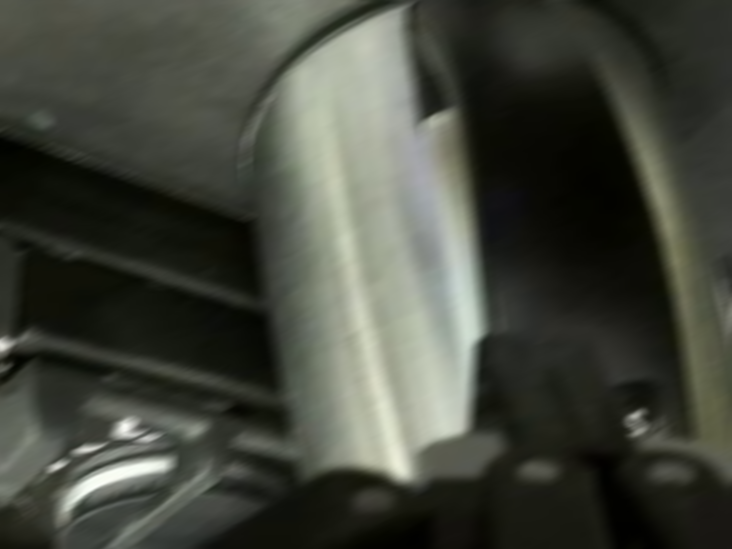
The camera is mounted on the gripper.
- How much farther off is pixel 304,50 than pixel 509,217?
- 14.8cm
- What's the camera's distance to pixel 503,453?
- 13.4cm
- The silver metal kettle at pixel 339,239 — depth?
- 36.8cm
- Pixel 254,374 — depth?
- 43.2cm
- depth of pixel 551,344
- 16.6cm
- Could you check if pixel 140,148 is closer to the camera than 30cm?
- no
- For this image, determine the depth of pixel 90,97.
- 39.9cm
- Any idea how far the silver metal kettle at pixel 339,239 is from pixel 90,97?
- 10.3cm
